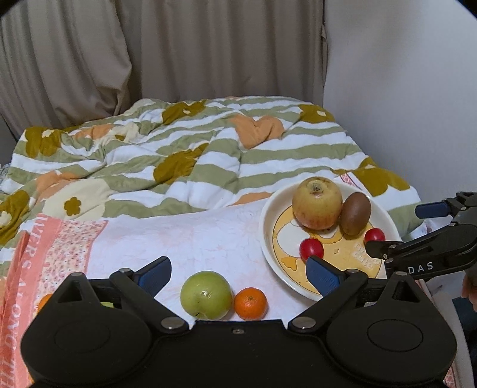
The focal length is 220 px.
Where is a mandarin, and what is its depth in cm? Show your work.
Position in the image: (250, 302)
Edge pixels: (233, 303), (268, 303)
Apparent span = 268 - 233 = 35 px
Actual span ~ 3.7 cm
Depth = focal length * actual span / apparent span = 220 * 3.7 / 35 = 23.3 cm
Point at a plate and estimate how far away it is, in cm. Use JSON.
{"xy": [268, 235], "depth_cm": 28.5}
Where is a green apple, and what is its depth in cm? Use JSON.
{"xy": [206, 294], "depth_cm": 20.7}
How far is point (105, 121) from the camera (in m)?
0.991
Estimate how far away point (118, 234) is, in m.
0.317
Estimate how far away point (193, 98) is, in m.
1.242
